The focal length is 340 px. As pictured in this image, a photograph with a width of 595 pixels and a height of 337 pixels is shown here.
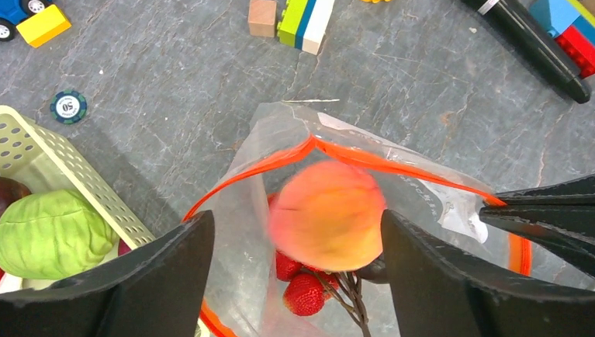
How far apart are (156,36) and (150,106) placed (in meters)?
0.088

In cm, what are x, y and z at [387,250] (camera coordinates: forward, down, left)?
(13.6, 3.4, -3.7)

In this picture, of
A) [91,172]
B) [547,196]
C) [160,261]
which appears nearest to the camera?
[160,261]

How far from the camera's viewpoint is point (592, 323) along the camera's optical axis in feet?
0.145

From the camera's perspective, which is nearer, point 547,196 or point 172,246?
point 172,246

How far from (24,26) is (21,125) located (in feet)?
0.526

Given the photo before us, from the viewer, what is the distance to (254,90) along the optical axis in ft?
1.333

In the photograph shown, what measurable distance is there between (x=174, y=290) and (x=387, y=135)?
348 mm

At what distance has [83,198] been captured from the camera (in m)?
0.313

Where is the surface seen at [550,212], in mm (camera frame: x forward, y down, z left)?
(140, 19, -108)

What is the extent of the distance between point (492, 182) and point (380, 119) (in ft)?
0.518

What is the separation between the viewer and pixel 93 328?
0.062 meters

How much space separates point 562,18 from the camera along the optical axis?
39.9cm

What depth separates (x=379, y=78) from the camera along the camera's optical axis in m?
0.415

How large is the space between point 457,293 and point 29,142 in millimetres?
435

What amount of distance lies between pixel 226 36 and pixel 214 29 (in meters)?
0.018

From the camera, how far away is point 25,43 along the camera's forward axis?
40.2 centimetres

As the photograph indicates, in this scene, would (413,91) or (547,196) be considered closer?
(547,196)

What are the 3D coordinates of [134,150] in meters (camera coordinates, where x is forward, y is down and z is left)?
(0.392, -0.021, 0.189)

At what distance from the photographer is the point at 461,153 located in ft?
1.335

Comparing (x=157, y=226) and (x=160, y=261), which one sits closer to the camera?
(x=160, y=261)

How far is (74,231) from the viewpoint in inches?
11.44

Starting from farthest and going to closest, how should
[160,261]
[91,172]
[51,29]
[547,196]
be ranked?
[51,29]
[91,172]
[547,196]
[160,261]
